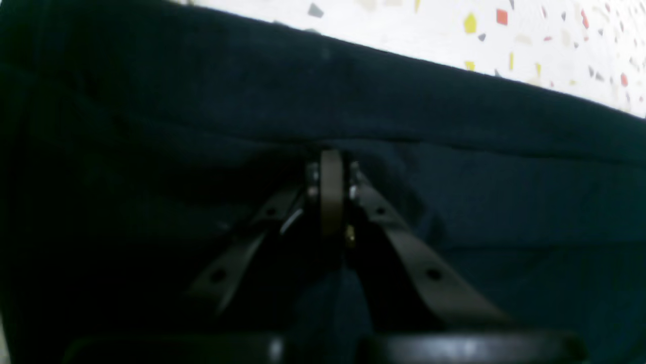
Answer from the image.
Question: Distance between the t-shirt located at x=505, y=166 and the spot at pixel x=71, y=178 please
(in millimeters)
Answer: ~201 millimetres.

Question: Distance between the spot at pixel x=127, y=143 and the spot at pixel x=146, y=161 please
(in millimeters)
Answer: ~10 millimetres.

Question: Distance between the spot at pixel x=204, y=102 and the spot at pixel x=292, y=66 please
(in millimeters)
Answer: ~38 millimetres.

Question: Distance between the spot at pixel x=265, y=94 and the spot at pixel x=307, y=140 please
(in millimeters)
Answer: ~26 millimetres.

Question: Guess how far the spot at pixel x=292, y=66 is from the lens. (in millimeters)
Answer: ~113 millimetres.

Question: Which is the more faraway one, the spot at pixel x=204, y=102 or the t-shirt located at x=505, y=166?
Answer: The t-shirt located at x=505, y=166.

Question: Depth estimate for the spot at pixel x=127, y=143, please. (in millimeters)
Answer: ~95 millimetres.

